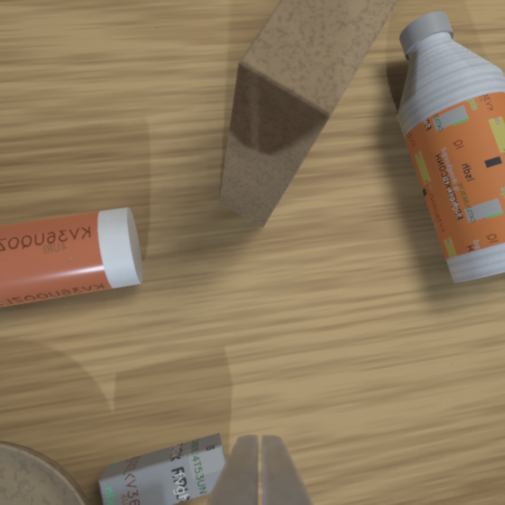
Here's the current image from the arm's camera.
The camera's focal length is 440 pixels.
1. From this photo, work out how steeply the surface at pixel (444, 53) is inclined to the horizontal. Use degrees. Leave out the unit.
36
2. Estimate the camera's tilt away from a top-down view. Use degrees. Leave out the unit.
12
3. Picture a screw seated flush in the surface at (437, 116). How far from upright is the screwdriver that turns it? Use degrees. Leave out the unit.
52
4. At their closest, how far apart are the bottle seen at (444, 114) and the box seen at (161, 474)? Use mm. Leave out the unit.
164
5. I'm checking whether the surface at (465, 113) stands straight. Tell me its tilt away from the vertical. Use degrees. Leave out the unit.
63
